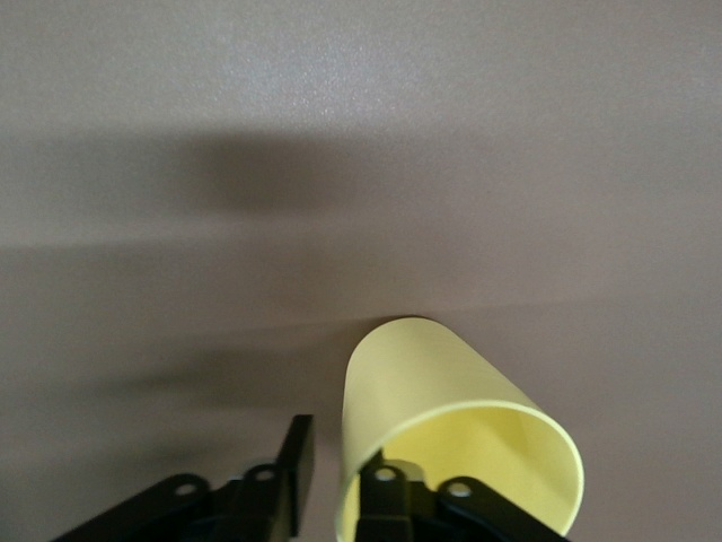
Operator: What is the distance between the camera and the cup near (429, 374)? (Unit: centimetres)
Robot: 14.3 cm
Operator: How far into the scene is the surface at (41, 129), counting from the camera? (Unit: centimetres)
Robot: 15.4 cm
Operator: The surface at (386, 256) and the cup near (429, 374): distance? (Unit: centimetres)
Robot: 6.4 cm
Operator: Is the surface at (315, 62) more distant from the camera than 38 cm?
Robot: no
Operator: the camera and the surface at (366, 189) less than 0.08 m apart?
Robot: no
